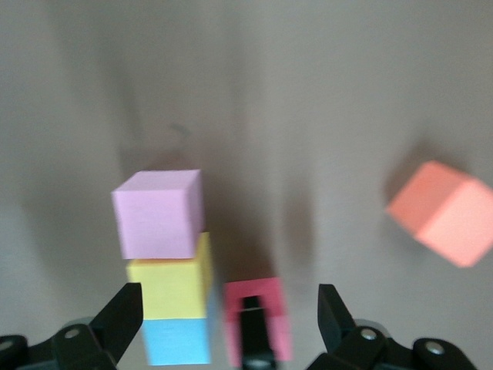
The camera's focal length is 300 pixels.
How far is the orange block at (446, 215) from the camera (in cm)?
24.1
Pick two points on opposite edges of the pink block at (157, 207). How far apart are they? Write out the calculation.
Physical size ~ 7.9 cm
Edge pixels: (156, 171), (159, 258)
Size in the image = sqrt((159 - 156)**2 + (258 - 171)**2) = 87 px
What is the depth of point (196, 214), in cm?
27.6
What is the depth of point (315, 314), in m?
0.351
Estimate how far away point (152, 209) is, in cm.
23.7
